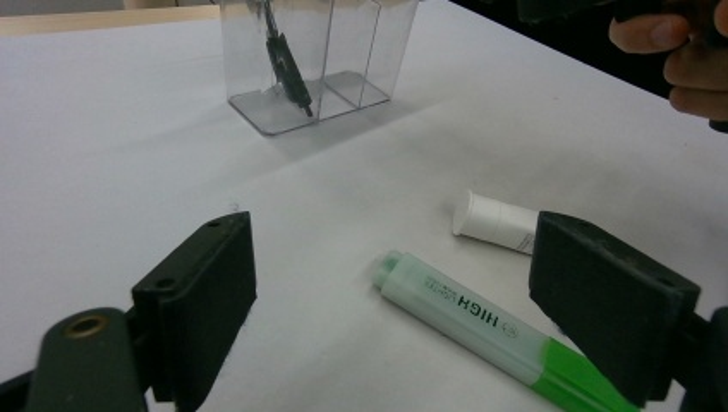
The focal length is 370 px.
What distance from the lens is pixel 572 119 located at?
368 mm

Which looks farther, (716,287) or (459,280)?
(716,287)

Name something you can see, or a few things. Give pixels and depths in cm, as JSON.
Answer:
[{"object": "black pen", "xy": [287, 60], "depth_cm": 22.5}, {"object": "box", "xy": [327, 59], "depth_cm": 24.3}, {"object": "marker", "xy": [479, 323], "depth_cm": 16.3}, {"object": "tube", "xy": [502, 224], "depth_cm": 20.3}]

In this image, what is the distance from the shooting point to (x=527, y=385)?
0.16m

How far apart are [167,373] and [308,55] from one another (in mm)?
207

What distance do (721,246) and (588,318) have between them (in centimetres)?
27.1

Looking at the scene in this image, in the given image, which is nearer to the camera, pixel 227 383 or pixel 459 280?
pixel 227 383

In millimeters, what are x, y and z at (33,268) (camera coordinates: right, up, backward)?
(-139, -26, -156)

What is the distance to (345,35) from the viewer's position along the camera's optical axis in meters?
0.24

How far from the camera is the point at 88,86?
0.848ft

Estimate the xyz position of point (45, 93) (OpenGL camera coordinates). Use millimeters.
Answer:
(-210, 75, -244)

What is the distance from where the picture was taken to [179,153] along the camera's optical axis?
0.741 ft

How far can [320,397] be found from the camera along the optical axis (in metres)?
0.14

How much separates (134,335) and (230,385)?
0.289 ft

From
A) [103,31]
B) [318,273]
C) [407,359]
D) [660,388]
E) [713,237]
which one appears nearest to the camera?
[660,388]

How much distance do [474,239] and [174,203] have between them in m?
0.17

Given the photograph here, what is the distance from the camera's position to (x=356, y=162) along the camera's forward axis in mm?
252

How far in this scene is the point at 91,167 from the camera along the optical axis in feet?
0.67
